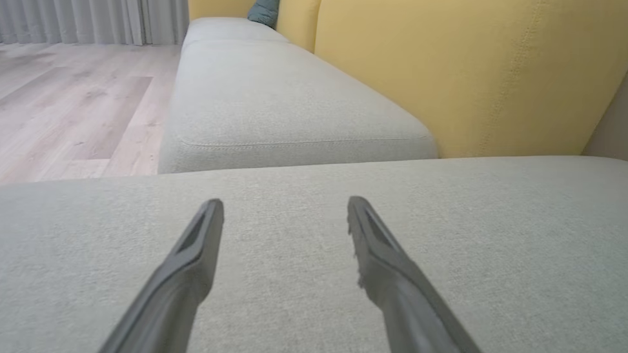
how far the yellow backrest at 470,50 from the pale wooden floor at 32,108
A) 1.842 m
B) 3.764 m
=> A
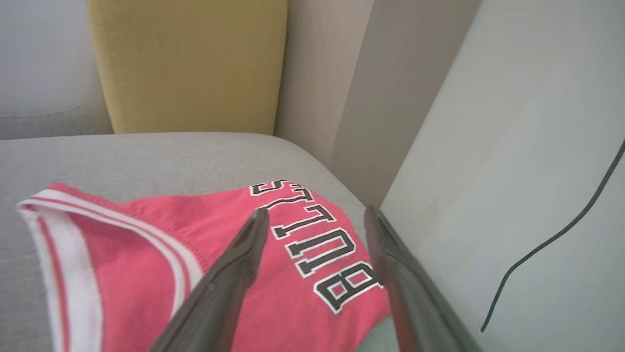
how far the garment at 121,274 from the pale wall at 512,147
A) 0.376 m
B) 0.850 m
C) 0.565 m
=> C
